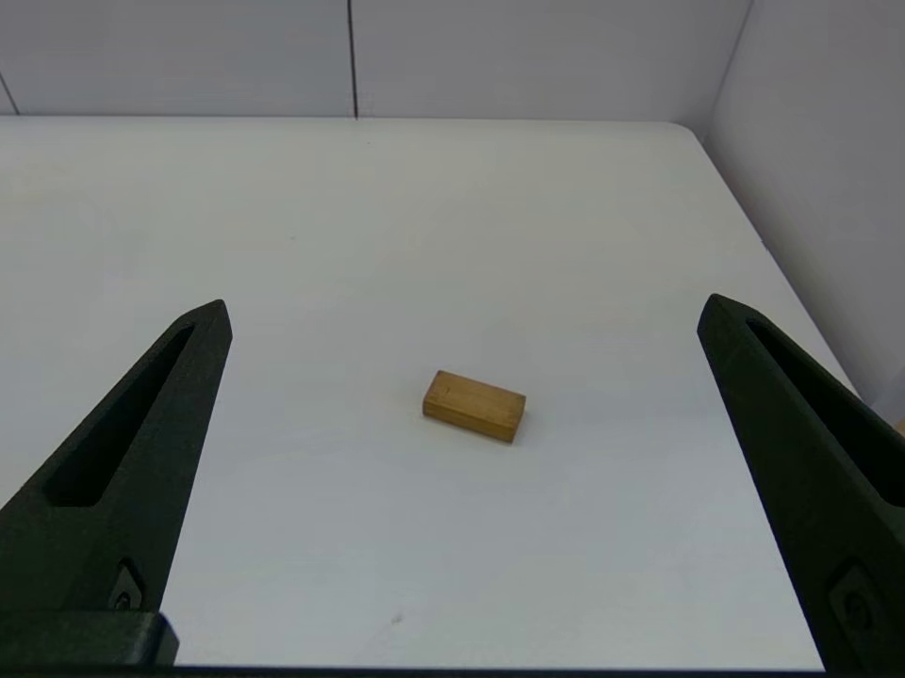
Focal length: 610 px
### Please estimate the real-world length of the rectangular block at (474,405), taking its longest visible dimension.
0.057 m.

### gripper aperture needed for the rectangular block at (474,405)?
0.030 m.

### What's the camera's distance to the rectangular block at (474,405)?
0.355 m.

